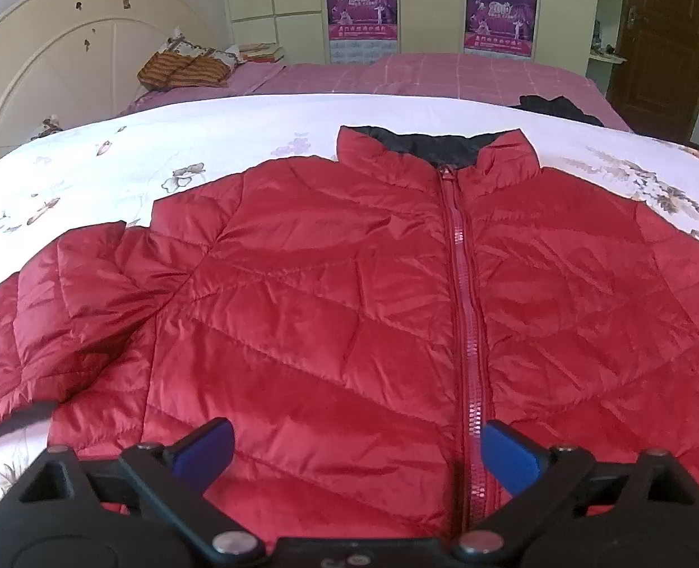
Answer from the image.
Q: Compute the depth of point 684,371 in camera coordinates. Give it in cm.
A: 18.4cm
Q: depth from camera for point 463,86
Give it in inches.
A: 50.4in
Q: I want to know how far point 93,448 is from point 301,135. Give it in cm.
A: 36.2cm
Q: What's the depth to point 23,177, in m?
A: 0.450m
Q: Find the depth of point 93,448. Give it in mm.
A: 166mm
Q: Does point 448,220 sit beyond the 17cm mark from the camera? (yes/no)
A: Yes
